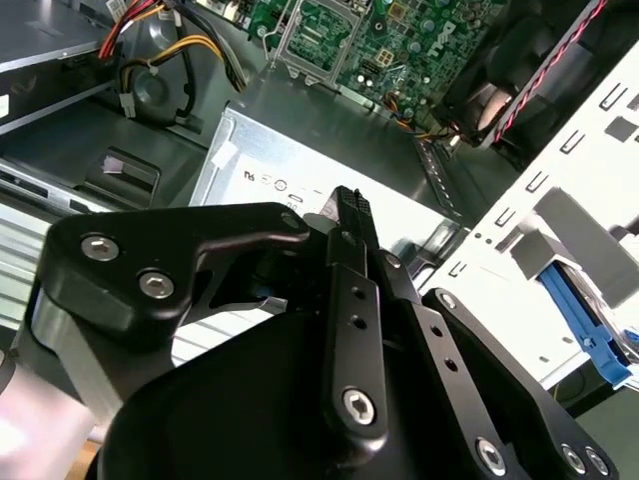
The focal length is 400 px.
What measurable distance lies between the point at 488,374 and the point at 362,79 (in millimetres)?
255

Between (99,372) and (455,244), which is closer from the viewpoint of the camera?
(99,372)

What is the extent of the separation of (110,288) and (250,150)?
0.14 metres

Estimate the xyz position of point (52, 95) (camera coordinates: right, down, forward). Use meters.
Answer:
(-0.169, -0.091, 0.249)

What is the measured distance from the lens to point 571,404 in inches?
69.46

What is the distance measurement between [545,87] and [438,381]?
15.7 cm

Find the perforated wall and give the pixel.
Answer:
[559,191]

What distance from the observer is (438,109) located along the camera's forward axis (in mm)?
241

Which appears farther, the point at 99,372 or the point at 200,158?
the point at 200,158

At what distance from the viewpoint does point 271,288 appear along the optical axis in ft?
0.36

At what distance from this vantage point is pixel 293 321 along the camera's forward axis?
0.288 feet

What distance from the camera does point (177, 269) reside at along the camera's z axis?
7.8cm

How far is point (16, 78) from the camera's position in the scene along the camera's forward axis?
0.21m

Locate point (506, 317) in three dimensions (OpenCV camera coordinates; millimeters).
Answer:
(223, 94, 465)

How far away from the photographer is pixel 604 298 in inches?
10.76

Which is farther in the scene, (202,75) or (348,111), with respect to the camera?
(202,75)

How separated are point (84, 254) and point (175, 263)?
16 millimetres

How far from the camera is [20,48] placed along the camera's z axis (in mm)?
217
